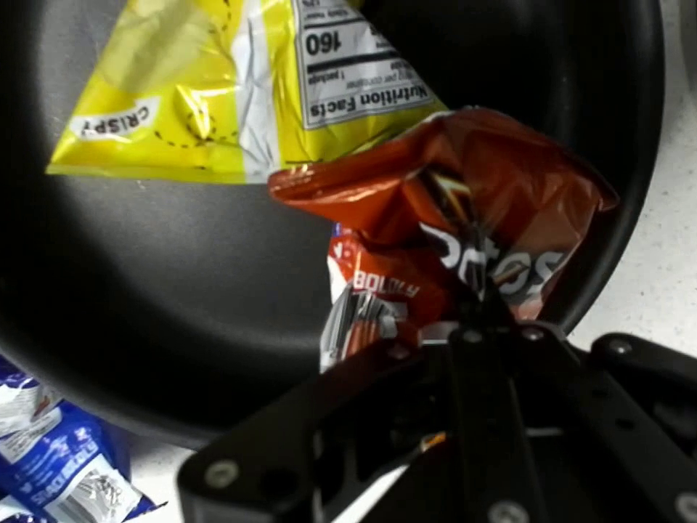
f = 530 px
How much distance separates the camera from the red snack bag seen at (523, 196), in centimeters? 14.9 cm
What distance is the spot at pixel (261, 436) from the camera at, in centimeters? 9.5 cm
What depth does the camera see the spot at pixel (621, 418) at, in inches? 3.4 in
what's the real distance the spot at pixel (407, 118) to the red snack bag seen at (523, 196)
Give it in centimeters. 4.5 cm
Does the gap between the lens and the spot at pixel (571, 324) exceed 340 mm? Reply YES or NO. NO
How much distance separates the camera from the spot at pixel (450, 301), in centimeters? 15.6 cm
